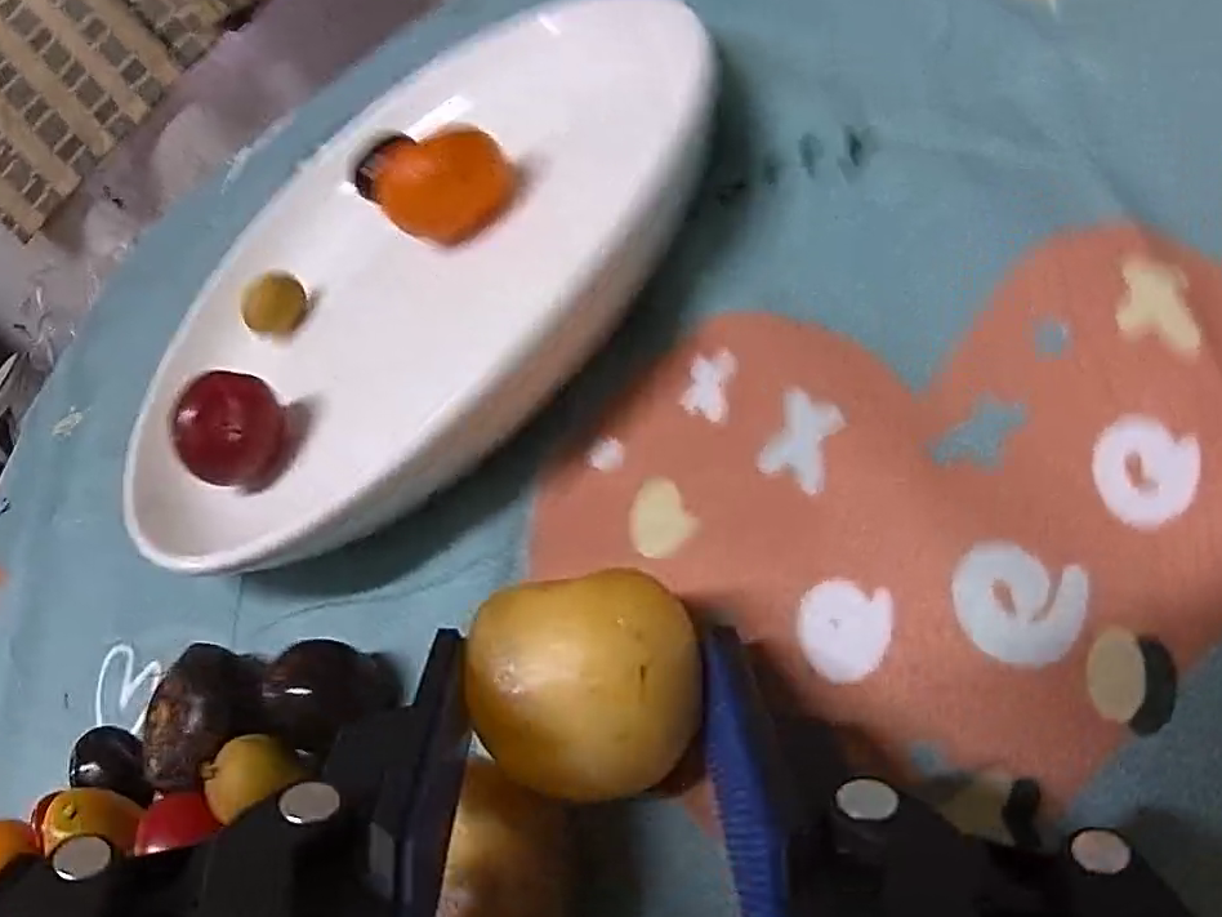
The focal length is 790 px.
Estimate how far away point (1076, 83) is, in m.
0.147
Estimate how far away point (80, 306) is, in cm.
105.4
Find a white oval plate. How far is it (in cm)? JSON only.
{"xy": [426, 351], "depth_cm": 24.6}
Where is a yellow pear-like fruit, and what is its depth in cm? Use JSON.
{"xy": [584, 677], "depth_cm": 11.1}
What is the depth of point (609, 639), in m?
0.114
